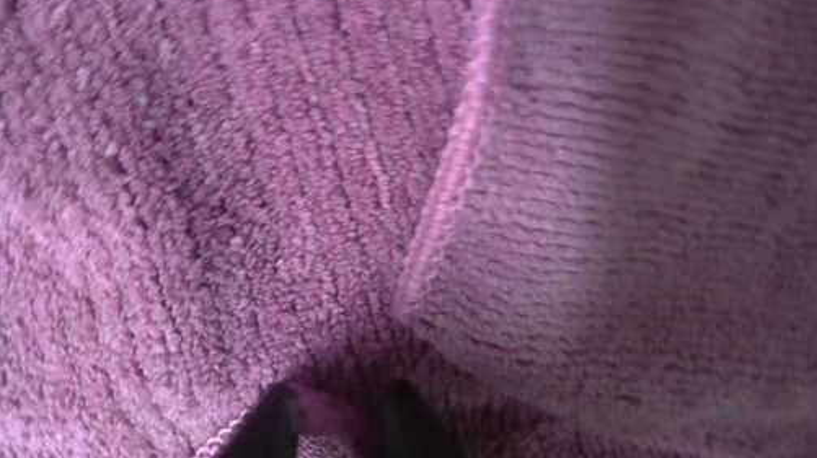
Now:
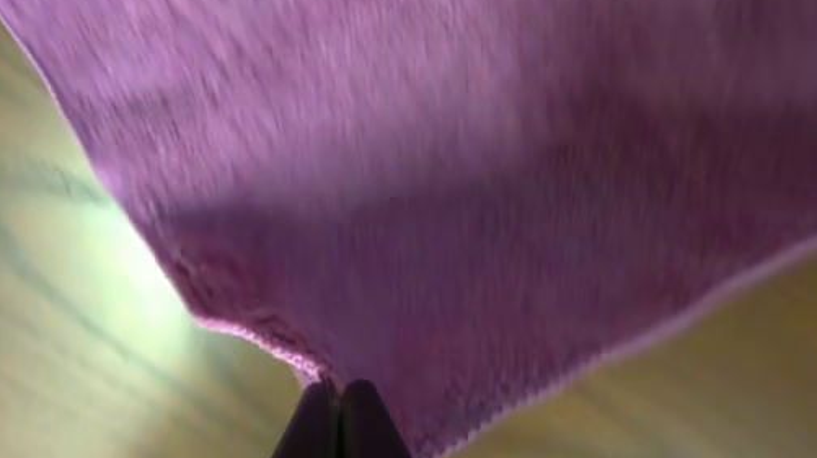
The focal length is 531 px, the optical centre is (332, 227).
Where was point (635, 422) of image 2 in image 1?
out of view
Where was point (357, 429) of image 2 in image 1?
on the gripper
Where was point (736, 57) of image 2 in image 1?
out of view
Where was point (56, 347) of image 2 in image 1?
out of view
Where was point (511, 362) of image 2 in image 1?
out of view
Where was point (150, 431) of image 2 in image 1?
out of view
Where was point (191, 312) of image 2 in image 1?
out of view
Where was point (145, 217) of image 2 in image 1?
out of view
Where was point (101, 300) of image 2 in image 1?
out of view
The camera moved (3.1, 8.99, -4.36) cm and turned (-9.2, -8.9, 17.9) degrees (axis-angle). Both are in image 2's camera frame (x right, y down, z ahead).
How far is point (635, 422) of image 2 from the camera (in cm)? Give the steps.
In image 1: out of view, so can't triangulate
Depth by eye ≈ 19.9 cm
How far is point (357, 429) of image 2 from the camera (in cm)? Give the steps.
In image 1: it moves with the camera, so can't triangulate
Depth by eye ≈ 7.3 cm
